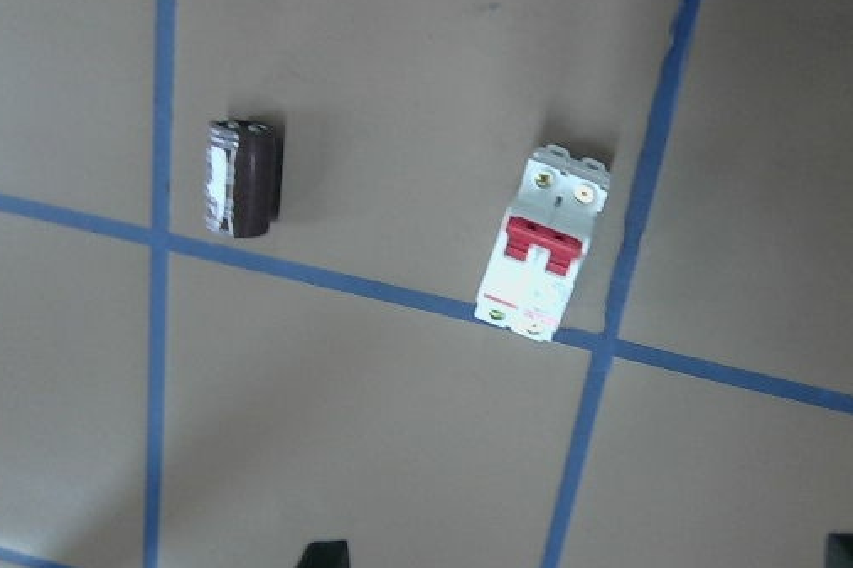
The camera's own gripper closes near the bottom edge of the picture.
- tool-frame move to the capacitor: 13.9 cm to the left / 9.5 cm up / 20.7 cm forward.
